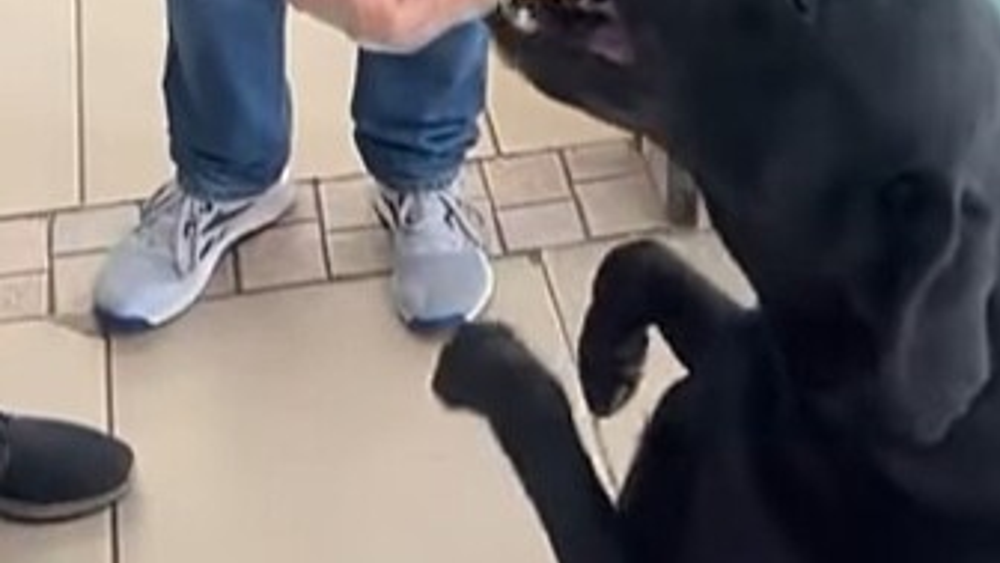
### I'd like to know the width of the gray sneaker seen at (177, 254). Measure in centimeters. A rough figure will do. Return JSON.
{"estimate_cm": 11}

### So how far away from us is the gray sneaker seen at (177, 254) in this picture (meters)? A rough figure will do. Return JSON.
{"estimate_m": 3.94}

